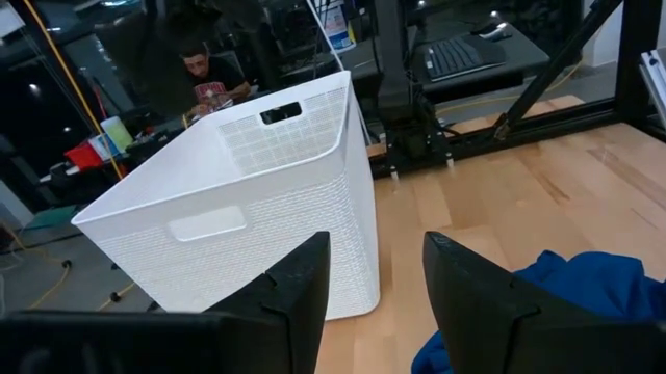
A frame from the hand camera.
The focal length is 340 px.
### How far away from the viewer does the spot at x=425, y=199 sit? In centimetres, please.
approximately 56.3 centimeters

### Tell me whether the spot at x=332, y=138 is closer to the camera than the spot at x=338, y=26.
yes

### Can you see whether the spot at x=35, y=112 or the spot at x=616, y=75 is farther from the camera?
the spot at x=35, y=112

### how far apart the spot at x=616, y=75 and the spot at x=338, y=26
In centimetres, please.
approximately 92.6 centimeters

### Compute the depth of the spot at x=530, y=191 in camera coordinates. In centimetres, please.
approximately 49.7 centimeters

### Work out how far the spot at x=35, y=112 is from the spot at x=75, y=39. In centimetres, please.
approximately 88.4 centimeters

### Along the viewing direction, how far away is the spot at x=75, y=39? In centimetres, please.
approximately 319.7 centimeters

